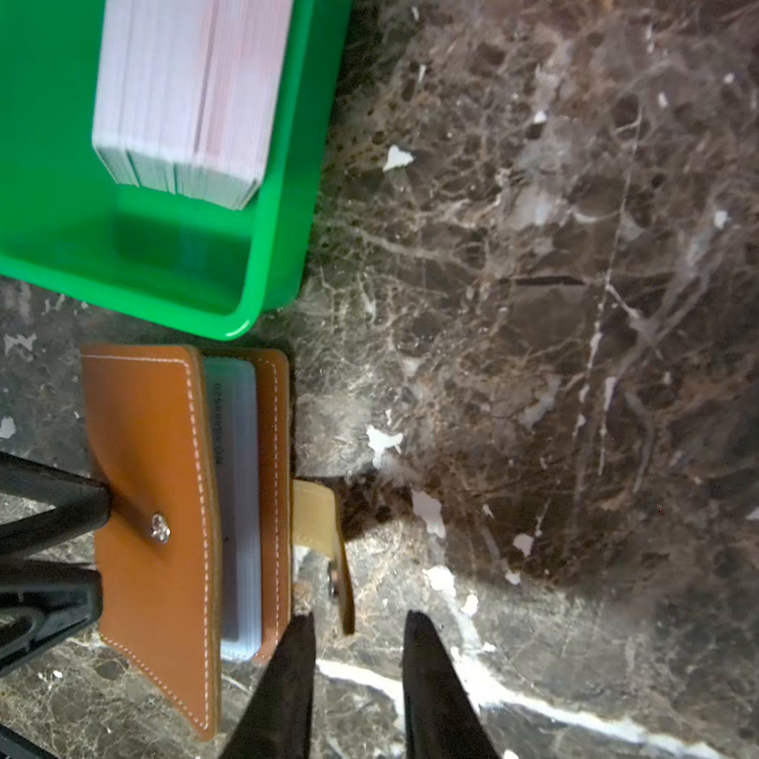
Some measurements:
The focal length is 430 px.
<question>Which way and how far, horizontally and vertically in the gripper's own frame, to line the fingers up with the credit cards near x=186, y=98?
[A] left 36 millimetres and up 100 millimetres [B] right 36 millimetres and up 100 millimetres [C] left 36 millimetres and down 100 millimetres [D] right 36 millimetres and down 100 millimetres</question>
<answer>[A] left 36 millimetres and up 100 millimetres</answer>
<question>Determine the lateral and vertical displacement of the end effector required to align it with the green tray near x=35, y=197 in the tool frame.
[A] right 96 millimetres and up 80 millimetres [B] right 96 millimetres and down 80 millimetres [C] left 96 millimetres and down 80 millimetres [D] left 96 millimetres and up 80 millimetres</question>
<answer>[D] left 96 millimetres and up 80 millimetres</answer>
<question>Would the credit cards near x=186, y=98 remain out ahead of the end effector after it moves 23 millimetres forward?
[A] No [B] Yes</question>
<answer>[B] Yes</answer>
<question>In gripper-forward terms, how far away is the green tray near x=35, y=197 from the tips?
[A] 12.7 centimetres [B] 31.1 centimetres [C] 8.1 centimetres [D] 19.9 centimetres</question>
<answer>[C] 8.1 centimetres</answer>
